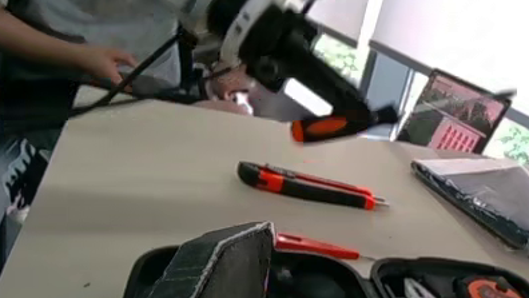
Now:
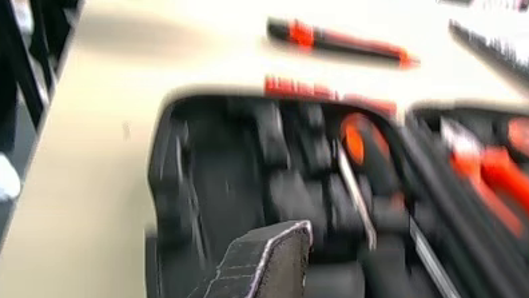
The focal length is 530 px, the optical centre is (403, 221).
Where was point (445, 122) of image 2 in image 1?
[408, 284]
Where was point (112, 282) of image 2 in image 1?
out of view
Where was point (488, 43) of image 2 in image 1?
[447, 184]
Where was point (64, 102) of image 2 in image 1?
[28, 254]
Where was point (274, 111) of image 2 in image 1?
hidden
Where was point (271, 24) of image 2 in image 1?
[243, 169]
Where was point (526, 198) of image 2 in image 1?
out of view
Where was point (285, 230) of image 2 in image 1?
on the gripper
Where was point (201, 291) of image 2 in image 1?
on the gripper
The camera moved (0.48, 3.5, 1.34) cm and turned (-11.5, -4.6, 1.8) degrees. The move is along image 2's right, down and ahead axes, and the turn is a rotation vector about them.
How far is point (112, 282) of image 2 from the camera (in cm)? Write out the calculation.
In image 1: out of view, so can't triangulate
Depth ~ 22.2 cm
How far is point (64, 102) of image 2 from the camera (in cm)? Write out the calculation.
In image 1: (28, 254)
Lens distortion: too large to triangulate
Depth ~ 32.9 cm
